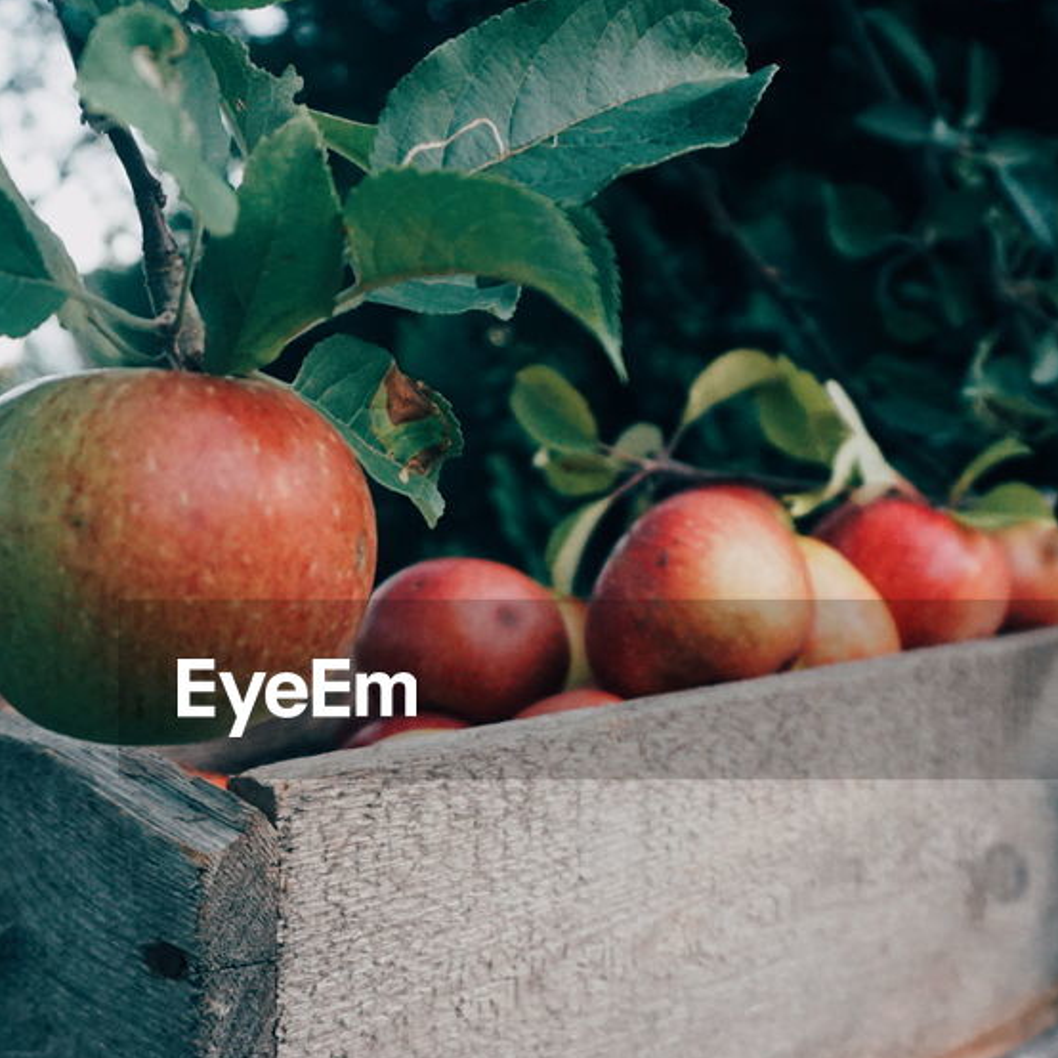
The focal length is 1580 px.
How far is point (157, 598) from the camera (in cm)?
28.1
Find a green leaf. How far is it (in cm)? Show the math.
Location: (579, 84)
Opposite edges: (379, 128), (745, 50)
Size in pixels = √((745 − 379)² + (128 − 50)²) = 374 px
Physical size ≈ 7.0 cm
Distance = focal length × physical size / size in pixels = 1580 × 7.0 / 374 = 29.6 cm
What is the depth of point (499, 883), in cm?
33.6
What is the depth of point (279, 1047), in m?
0.301
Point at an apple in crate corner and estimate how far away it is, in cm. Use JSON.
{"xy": [149, 543], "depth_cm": 27.6}
